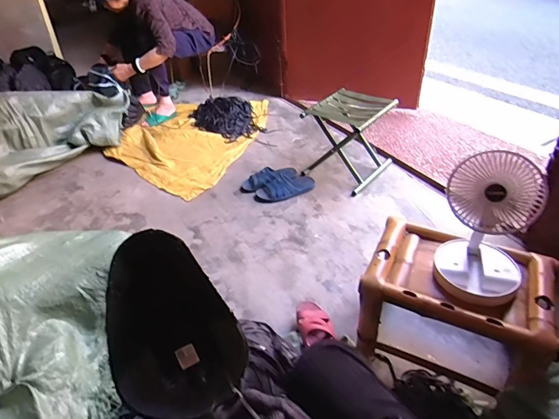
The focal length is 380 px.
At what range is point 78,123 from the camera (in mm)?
1889

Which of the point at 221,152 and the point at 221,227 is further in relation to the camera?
the point at 221,152

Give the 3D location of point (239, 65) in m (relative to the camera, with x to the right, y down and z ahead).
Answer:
(-0.260, -0.923, 2.349)

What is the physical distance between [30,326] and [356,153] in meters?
1.39

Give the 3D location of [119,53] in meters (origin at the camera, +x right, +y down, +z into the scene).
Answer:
(-0.987, -0.961, 2.197)

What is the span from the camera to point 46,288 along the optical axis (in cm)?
84.4

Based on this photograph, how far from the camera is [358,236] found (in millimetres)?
1365

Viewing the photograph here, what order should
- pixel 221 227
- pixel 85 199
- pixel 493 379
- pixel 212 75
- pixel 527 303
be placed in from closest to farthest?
pixel 527 303 < pixel 493 379 < pixel 221 227 < pixel 85 199 < pixel 212 75

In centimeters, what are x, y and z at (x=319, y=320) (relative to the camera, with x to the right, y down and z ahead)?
(9.8, 27.9, 103.6)

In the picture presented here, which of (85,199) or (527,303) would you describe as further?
(85,199)

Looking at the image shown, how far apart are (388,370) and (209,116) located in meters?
1.57

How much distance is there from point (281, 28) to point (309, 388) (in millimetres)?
2033

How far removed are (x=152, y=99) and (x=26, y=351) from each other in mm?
1941

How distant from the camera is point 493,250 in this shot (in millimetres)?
911

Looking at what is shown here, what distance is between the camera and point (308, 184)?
159.4cm

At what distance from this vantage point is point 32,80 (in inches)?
86.61

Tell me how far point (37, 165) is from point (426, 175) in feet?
5.78

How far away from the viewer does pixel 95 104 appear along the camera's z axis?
74.17 inches

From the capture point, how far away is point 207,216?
149.7 centimetres

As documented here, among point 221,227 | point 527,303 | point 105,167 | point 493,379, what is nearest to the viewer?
point 527,303

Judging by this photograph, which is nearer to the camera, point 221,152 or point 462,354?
point 462,354

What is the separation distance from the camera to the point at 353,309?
3.766 ft

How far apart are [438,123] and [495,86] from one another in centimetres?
75.2
